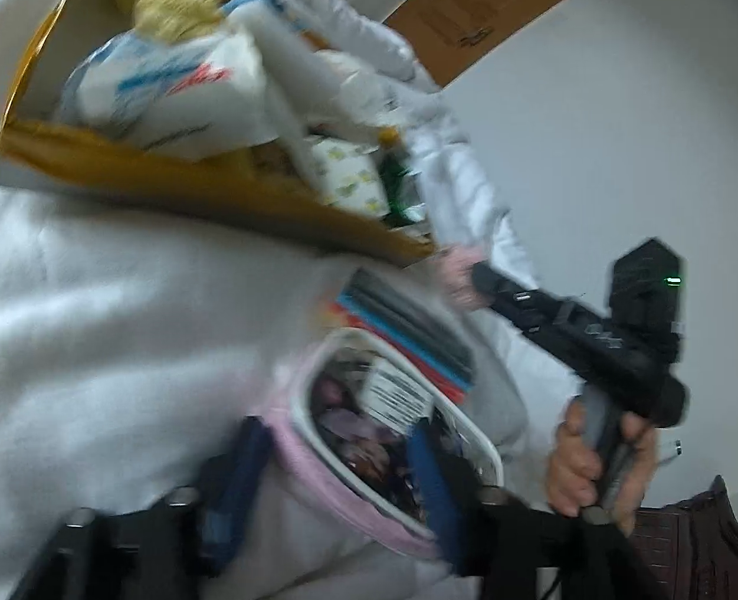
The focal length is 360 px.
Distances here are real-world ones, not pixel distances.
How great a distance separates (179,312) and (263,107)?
0.091m

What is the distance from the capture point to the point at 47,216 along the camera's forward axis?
10.3 cm

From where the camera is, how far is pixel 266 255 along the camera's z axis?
0.172 m

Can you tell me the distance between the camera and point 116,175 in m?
0.113

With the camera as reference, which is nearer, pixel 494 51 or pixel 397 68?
pixel 397 68

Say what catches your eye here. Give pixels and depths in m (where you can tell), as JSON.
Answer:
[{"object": "pink-rimmed clear pouch", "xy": [388, 436]}, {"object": "pink badge", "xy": [453, 271]}, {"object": "yellow box", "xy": [199, 188], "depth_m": 0.140}]

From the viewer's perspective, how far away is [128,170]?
0.114 meters

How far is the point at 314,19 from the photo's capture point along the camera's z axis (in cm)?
58.7

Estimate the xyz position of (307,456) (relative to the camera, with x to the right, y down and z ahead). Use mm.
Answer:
(-19, 49, 104)

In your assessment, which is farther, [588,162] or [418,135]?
[588,162]

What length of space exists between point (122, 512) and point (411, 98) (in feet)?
3.206

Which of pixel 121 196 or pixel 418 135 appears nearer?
pixel 121 196

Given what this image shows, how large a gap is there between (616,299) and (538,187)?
1645 mm

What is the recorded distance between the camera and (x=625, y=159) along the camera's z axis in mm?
1233

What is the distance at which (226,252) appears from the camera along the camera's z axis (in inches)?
6.13

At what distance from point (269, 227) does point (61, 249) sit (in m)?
0.103

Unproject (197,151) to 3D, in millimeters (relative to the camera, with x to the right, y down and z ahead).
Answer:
(-71, -65, 134)

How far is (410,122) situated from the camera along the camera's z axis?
791mm
